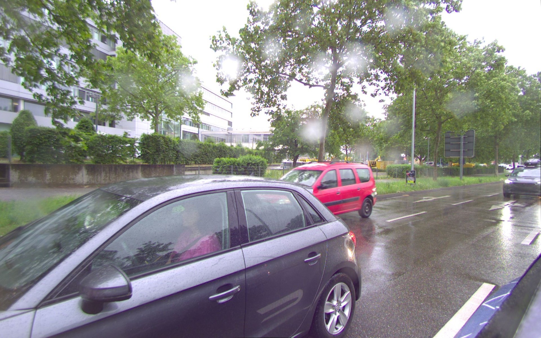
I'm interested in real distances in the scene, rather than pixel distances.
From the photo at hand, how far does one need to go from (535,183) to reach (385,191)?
7334mm

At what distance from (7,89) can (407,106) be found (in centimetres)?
4827

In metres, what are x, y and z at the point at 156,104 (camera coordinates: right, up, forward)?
(-11.95, 6.41, 30.39)

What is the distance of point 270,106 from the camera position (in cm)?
1321

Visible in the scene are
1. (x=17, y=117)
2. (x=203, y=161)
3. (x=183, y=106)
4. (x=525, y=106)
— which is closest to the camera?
(x=17, y=117)

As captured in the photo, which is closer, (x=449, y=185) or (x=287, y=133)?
(x=449, y=185)

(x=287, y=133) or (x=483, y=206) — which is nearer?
(x=483, y=206)

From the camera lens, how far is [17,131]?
14.2 m

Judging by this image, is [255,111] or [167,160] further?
[167,160]

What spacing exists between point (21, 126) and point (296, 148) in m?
25.3

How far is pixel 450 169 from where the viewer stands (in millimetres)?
48595

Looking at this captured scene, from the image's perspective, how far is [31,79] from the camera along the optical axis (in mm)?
6988

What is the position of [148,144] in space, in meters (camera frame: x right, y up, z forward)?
(-7.35, 1.30, 17.40)

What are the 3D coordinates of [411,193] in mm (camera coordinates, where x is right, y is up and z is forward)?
(8342, -1533, 16129)

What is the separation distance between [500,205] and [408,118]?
52.6 ft

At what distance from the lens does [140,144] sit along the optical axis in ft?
56.6

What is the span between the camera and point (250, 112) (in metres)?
14.4

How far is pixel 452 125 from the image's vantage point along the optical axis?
2685 centimetres

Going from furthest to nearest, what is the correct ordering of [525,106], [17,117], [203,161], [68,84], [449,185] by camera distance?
[525,106]
[203,161]
[449,185]
[17,117]
[68,84]

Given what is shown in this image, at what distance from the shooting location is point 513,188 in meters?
14.6

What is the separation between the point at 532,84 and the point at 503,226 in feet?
132

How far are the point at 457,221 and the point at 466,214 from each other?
162 cm

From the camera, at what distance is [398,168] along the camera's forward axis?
3725cm
